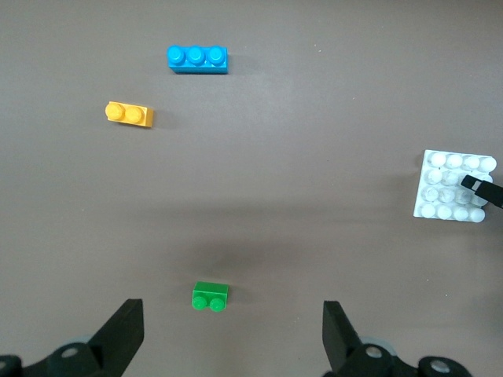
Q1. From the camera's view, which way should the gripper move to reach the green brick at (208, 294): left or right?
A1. Left

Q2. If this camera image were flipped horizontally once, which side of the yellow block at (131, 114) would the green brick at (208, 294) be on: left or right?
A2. Left

